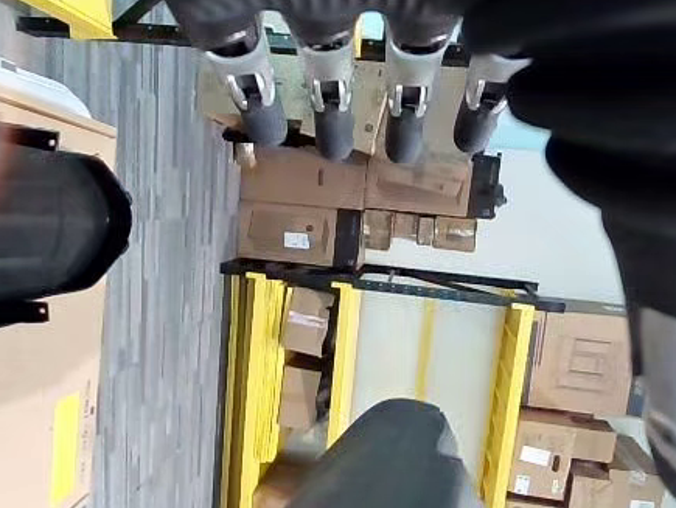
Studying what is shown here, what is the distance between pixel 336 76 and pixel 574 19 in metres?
0.109

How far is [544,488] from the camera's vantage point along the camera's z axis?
2074 mm

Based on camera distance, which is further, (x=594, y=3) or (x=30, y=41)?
(x=30, y=41)

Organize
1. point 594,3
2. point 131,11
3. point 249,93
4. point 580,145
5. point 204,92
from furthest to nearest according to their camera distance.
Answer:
point 204,92 > point 131,11 > point 249,93 > point 580,145 > point 594,3

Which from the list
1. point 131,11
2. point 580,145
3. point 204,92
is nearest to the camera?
point 580,145

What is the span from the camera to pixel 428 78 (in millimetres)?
189

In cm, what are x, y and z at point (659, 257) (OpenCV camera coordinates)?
(7.5, 0.1, 11.2)

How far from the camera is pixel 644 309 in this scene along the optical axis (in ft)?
0.429

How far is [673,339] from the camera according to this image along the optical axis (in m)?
0.131

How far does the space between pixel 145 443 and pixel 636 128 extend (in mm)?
1780

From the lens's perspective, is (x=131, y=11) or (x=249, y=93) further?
(x=131, y=11)

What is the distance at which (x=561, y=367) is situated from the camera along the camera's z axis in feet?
6.807

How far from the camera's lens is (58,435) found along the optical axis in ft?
1.545

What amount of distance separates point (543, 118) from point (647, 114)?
0.82 inches

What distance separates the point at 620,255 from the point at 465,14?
2.86 inches

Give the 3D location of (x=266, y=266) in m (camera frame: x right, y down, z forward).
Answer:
(-0.299, 0.052, 2.025)

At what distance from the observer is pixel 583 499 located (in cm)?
203.8

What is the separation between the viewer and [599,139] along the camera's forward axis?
9.9cm

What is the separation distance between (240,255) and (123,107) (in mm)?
891

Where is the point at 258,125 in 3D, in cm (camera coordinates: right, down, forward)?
(-3.4, -5.5, 21.1)

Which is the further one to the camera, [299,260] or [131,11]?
[299,260]

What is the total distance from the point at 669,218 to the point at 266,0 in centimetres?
9.8

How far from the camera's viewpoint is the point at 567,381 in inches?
81.87
